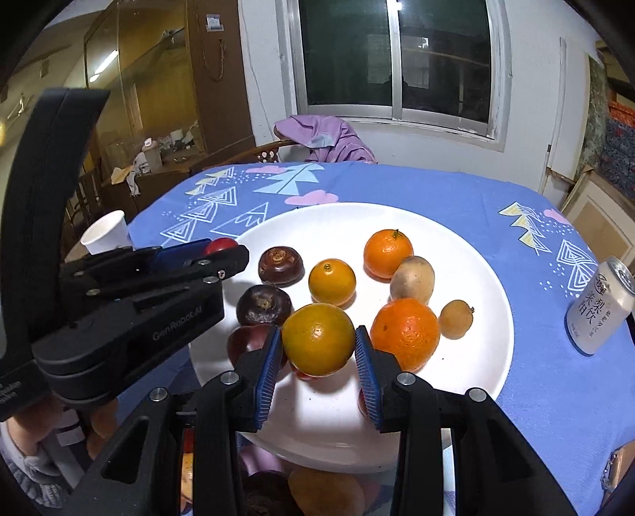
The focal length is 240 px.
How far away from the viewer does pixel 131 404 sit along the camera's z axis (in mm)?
139

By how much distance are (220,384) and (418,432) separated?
0.203ft

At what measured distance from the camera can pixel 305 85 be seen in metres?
1.10

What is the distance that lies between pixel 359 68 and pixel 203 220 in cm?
123.9

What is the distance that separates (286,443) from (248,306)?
102 mm

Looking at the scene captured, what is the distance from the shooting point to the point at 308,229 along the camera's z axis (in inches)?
10.44

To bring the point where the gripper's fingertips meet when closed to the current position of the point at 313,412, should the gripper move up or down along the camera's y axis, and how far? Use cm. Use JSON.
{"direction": "down", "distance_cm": 5.3}

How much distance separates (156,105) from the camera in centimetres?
91.1

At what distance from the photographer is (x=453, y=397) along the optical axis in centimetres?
6.7

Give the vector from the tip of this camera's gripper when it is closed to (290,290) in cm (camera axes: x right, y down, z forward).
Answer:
(-2.7, -1.9, 8.7)

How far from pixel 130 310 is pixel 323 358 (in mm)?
79

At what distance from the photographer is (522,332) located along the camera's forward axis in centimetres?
16.5

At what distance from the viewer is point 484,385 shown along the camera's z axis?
0.383 feet

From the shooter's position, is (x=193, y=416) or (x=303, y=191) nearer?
(x=193, y=416)

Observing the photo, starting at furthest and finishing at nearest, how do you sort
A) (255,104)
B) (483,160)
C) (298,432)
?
(255,104), (483,160), (298,432)

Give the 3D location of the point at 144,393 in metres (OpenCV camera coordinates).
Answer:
(-0.148, 0.104, 0.148)

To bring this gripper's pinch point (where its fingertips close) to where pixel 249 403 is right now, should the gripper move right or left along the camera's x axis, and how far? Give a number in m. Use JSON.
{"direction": "left", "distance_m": 0.023}

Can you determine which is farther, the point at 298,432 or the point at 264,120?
the point at 264,120

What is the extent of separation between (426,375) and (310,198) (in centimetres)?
29.1

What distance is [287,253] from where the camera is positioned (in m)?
0.22

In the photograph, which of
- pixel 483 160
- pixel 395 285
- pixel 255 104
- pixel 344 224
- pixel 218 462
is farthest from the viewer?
pixel 255 104

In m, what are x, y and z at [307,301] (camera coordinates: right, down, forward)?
(-0.010, 0.026, 0.208)

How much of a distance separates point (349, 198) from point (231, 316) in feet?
0.79

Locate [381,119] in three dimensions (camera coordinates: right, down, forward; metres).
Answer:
(0.332, -0.810, 1.101)

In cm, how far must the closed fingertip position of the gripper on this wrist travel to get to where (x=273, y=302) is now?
6.2

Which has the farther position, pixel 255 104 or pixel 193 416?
pixel 255 104

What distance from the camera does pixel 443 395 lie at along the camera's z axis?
0.07 metres
